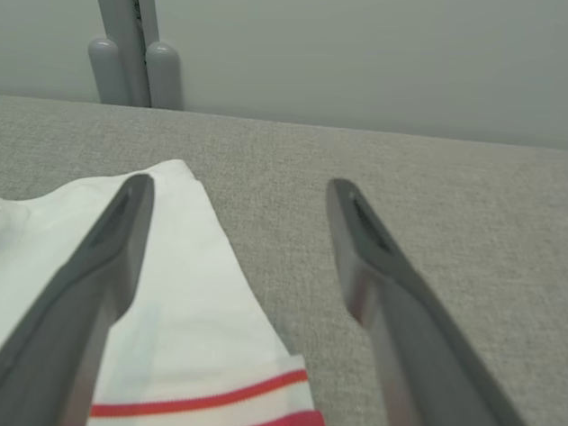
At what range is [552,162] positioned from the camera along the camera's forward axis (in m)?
0.27

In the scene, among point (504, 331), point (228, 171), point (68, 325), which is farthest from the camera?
point (228, 171)

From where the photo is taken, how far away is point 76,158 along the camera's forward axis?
0.731 feet

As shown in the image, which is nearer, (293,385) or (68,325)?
(68,325)

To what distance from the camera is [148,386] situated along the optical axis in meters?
0.15

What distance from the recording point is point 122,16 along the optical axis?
46.6 centimetres

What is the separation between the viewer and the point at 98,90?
533 millimetres

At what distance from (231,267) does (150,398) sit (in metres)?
0.06

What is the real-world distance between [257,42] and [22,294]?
1.306ft

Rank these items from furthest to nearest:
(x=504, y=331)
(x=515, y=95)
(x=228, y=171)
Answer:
(x=515, y=95)
(x=228, y=171)
(x=504, y=331)

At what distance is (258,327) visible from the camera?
0.540ft

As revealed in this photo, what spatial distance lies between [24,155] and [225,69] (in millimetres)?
332

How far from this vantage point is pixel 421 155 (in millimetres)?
259

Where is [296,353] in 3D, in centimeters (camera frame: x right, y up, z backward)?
(0.4, -5.0, -16.5)

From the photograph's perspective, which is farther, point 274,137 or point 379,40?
point 379,40

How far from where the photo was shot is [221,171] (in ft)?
0.74

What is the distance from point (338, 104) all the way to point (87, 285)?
501 mm

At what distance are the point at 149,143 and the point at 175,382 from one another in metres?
0.14

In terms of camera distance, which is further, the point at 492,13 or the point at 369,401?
the point at 492,13

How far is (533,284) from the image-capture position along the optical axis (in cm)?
20.0

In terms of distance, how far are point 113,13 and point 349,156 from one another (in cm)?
36.4

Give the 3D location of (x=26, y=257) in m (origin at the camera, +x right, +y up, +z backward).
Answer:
(-0.102, -0.018, -0.170)

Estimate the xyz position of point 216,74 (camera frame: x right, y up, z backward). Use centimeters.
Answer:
(-8.2, 16.9, -51.9)
